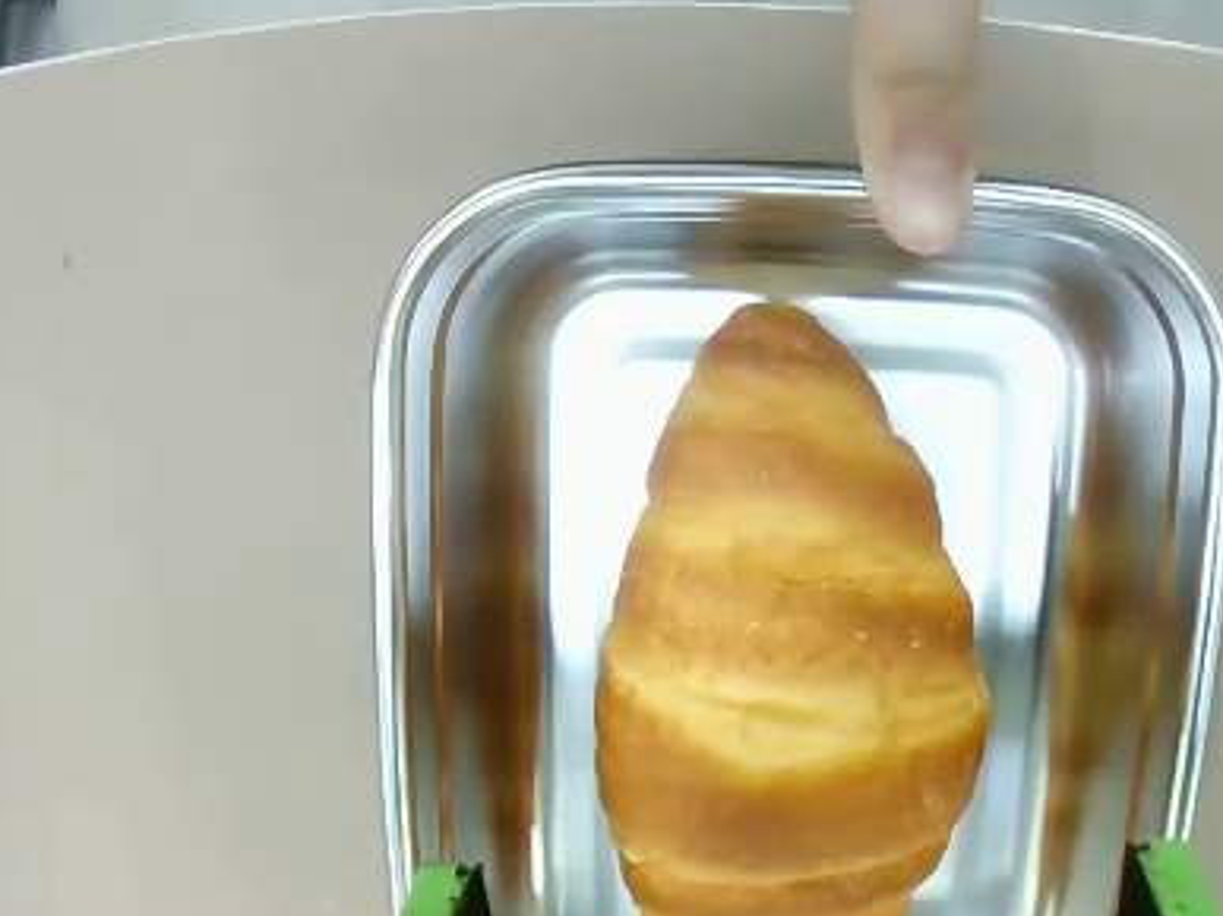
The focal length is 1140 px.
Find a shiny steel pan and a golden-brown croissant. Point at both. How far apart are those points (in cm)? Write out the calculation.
Shiny steel pan: at (469, 393), depth ≈ 18.4 cm
Golden-brown croissant: at (785, 677), depth ≈ 17.9 cm
Offset across the image ≈ 7.0 cm
Depth offset = 18.4 − 17.9 = 0.5 cm
Distance = √(offset across the image² + depth offset²) = √(7.0² + 0.5²) = 7.0 cm
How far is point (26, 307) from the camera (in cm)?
21.6
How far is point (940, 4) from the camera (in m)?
0.13
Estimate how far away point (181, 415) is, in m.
0.22
